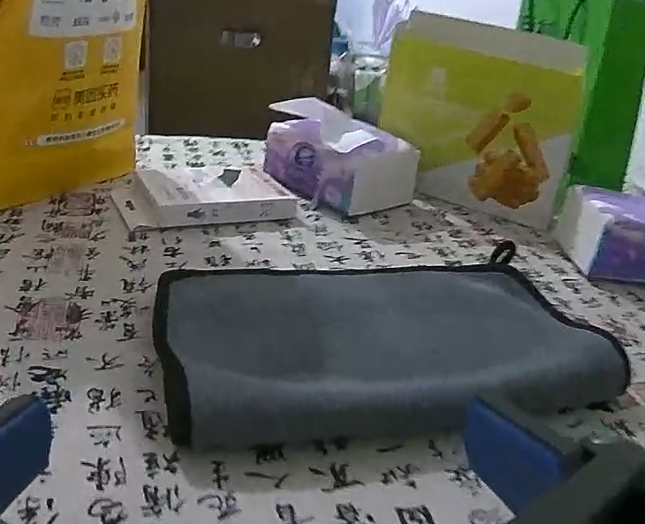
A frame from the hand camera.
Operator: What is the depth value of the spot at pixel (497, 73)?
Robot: approx. 63.6 centimeters
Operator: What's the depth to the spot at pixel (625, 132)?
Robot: approx. 71.2 centimeters
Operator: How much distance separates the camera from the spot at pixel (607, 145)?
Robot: approx. 70.8 centimeters
